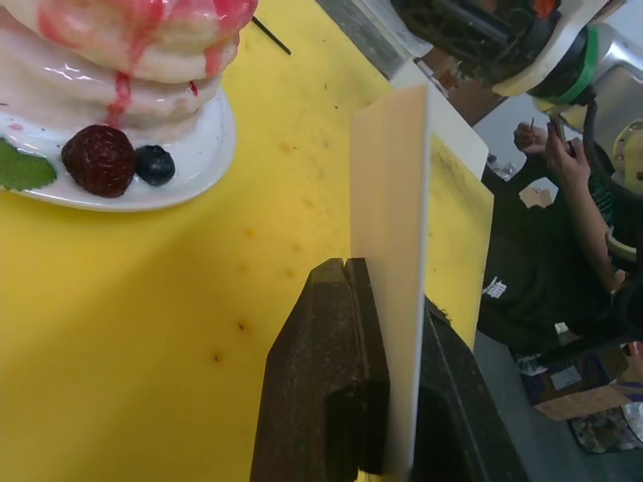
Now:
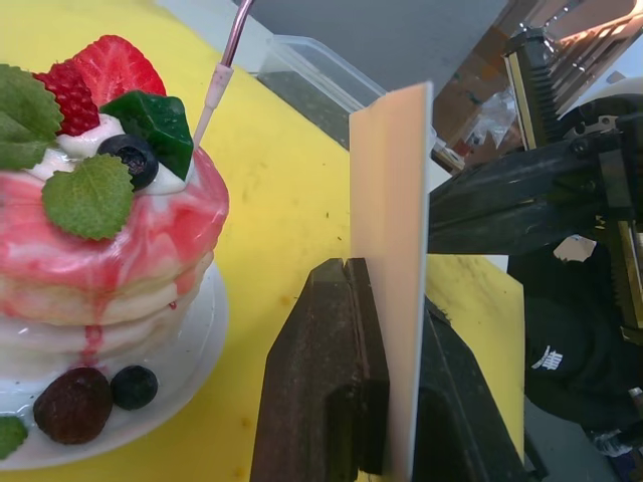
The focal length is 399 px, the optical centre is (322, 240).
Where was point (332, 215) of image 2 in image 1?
[329, 87]
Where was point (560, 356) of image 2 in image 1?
[504, 287]
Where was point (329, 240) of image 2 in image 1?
[326, 106]
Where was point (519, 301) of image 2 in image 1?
[489, 211]
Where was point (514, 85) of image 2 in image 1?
out of view
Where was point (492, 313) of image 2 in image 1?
[466, 208]
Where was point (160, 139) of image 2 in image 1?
out of view
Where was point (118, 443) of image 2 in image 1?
[140, 205]
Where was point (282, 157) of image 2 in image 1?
[284, 22]
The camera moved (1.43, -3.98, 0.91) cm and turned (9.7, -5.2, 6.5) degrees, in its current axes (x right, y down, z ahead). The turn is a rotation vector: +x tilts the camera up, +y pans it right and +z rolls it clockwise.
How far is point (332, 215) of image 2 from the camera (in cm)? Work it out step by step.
In image 1: (329, 87)
Lens distortion: small
With the camera's turn undone = (329, 87) rotated by (-9.7, 5.2, -6.5) degrees = (351, 158)
Parallax in y = 158 - 215 = -57 px
Pixels from centre = 158 - 240 = -82 px
Depth = (focal length * move down - pixels from centre * move ahead) / parallax = (399 * (-3.98) - (-82) * 0.91) / (-57) = (-1588.02 - (-74.62)) / (-57) = -1513.4 / (-57) = 26.6 cm
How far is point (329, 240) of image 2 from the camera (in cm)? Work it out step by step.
In image 1: (326, 106)
Lens distortion: small
With the camera's turn undone = (326, 106) rotated by (-9.7, 5.2, -6.5) degrees = (351, 176)
Parallax in y = 176 - 240 = -64 px
Pixels from centre = 176 - 240 = -64 px
Depth = (focal length * move down - pixels from centre * move ahead) / parallax = (399 * (-3.98) - (-64) * 0.91) / (-64) = (-1588.02 - (-58.24)) / (-64) = -1529.78 / (-64) = 23.9 cm
